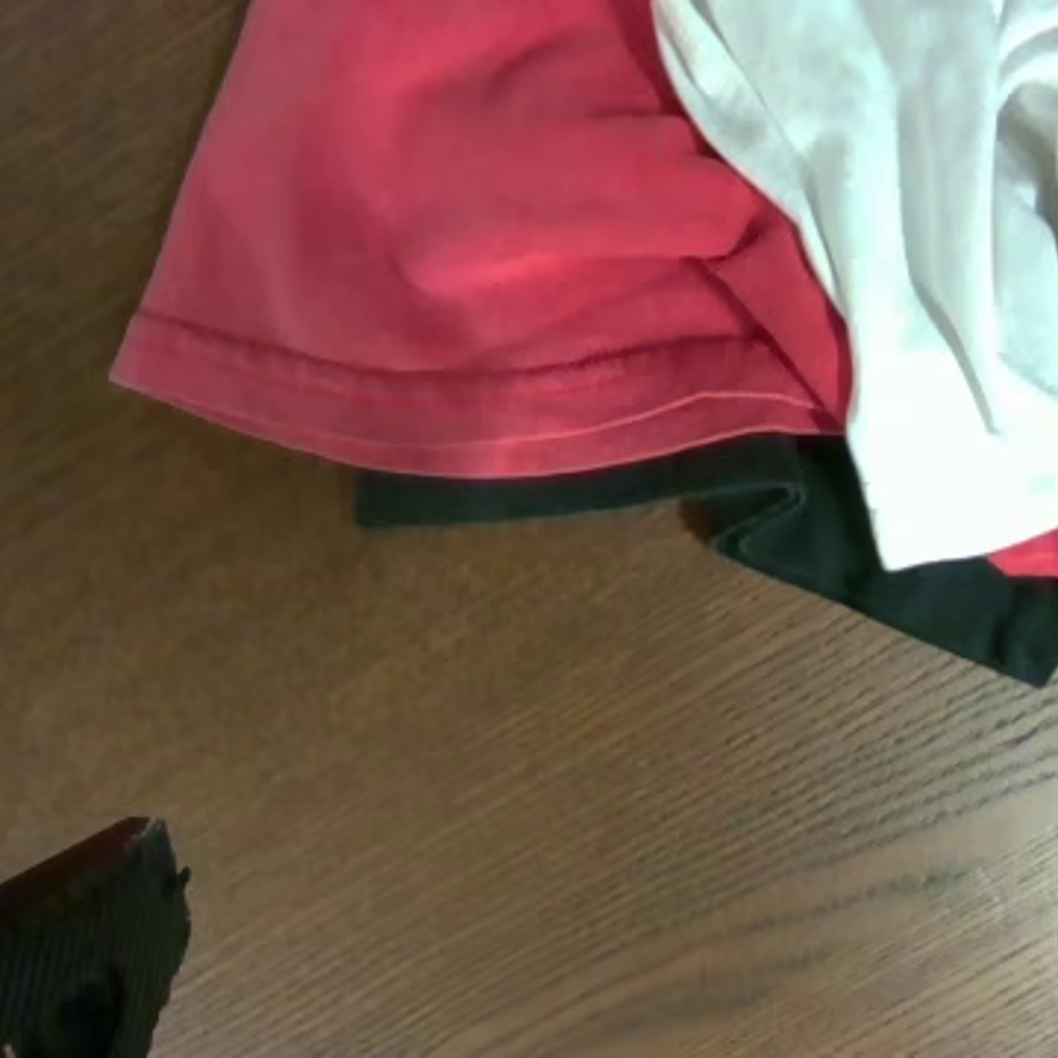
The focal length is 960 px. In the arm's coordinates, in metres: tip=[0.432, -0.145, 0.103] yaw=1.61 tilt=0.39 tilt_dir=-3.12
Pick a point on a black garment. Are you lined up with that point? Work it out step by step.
Black garment: at (765, 486)
Going straight down, the gripper lands at: (621, 667)
Error right in the picture ~ 0.029 m
Error up in the picture ~ 0.040 m
Picture right, in the arm's axes = (cos(yaw), sin(yaw)) = (cos(1.61), sin(1.61)) = (-0.039, 0.999)
Picture up, in the arm's axes = (-sin(yaw), cos(yaw)) = (-0.999, -0.039)
Move = error right * picture right + error up * picture up = 0.029 * (-0.039, 0.999) + 0.040 * (-0.999, -0.039) = (-0.041, 0.027) m
Goal = tip + move = (0.432, -0.145) + (-0.041, 0.027) = (0.391, -0.118) m
Length of the move = sqrt((-0.041)**2 + 0.027**2) = 0.049 m
Lined up (within 0.02 m)? 0.049 >= 0.02, so no
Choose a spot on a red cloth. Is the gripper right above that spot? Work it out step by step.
Red cloth: at (486, 289)
Going straight down, the gripper lands at: (621, 667)
Error right in the picture ~ -0.028 m
Error up in the picture ~ 0.080 m
Picture right, in the arm's axes = (cos(yaw), sin(yaw)) = (cos(1.61), sin(1.61)) = (-0.039, 0.999)
Picture up, in the arm's axes = (-sin(yaw), cos(yaw)) = (-0.999, -0.039)
Move = error right * picture right + error up * picture up = -0.028 * (-0.039, 0.999) + 0.080 * (-0.999, -0.039) = (-0.079, -0.031) m
Goal = tip + move = (0.432, -0.145) + (-0.079, -0.031) = (0.353, -0.176) m
Length of the move = sqrt((-0.079)**2 + (-0.031)**2) = 0.085 m
Lined up (within 0.02 m)? 0.085 >= 0.02, so no
